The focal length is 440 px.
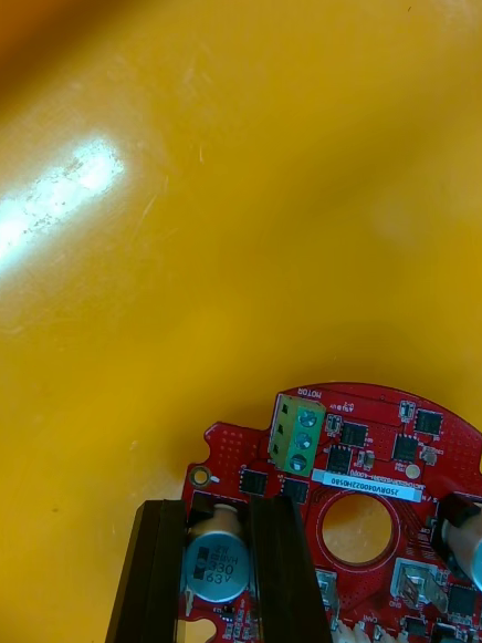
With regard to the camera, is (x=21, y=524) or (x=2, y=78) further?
(x=21, y=524)

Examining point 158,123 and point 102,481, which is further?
point 102,481

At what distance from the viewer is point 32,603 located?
0.138 m

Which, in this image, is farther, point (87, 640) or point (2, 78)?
point (87, 640)

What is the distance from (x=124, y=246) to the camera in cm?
11.2

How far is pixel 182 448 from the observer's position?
129mm

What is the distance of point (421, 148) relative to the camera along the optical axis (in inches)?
4.49

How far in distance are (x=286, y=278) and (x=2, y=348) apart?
0.080m

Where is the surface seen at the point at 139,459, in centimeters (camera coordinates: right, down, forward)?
(-3.0, 4.1, 12.8)

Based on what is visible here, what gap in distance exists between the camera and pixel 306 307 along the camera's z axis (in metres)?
0.122

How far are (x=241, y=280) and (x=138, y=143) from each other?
0.044 meters

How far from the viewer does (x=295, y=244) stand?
117 millimetres

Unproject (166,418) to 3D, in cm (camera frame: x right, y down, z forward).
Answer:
(-2.2, 2.8, 12.6)

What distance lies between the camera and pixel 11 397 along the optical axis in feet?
0.391

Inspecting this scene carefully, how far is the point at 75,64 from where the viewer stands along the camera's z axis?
0.100m

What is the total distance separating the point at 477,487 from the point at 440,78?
10.4cm

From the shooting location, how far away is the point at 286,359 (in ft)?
0.411

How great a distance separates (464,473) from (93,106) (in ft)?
0.424

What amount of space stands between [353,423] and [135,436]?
6.1 centimetres

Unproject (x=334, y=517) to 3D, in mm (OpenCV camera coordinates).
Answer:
(25, 52, 118)

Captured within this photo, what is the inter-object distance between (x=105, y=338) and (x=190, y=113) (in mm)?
63
